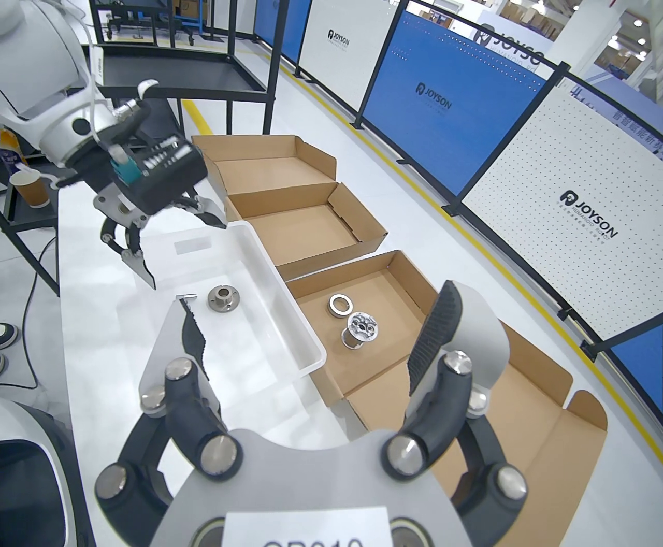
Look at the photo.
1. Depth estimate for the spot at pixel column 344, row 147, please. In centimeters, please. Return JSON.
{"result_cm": 196.7}
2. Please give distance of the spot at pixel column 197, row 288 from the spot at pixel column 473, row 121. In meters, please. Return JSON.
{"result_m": 1.972}
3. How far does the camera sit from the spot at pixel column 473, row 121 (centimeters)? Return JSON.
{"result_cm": 159.4}
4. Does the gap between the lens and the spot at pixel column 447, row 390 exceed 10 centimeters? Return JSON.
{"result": false}
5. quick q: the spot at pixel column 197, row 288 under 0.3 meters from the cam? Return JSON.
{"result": false}
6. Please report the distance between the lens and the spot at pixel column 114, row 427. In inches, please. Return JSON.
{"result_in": 11.8}
